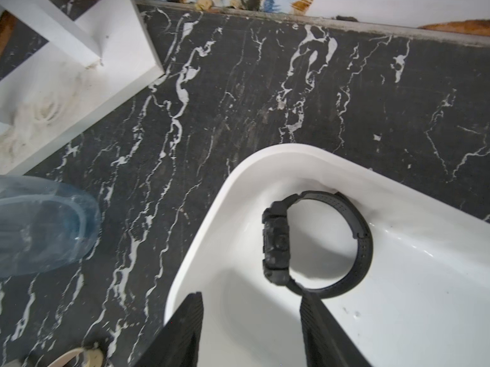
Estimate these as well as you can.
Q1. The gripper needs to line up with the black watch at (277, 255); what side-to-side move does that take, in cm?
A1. Right by 1.4cm

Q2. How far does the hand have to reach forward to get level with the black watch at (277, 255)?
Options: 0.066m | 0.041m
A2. 0.041m

